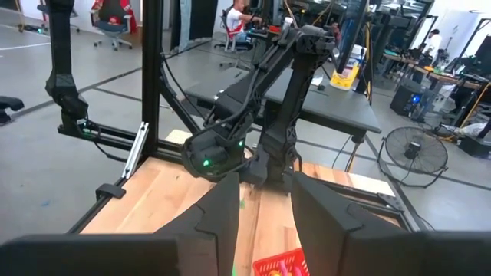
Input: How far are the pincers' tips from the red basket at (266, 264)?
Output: Approx. 0.39 m
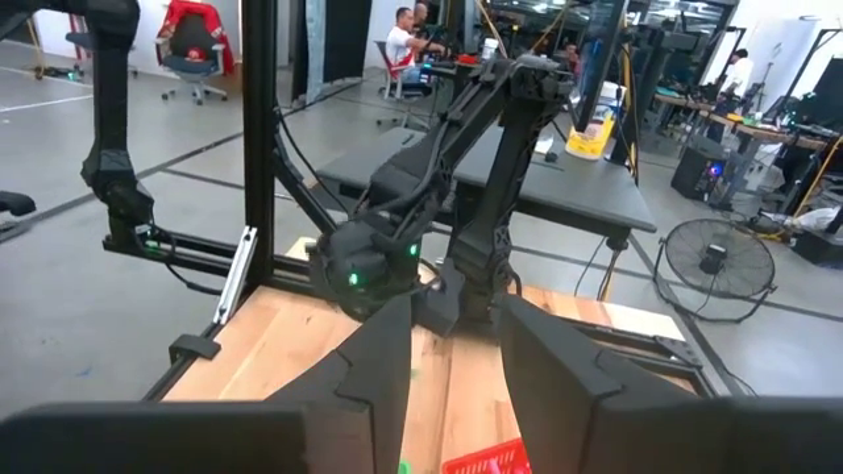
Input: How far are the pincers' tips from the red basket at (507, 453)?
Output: Approx. 0.42 m
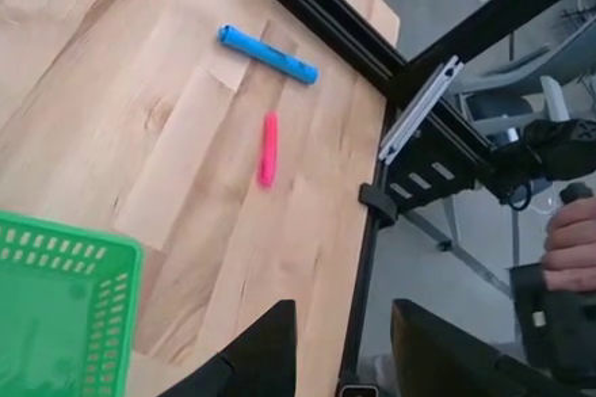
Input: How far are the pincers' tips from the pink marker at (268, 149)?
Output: Approx. 0.35 m
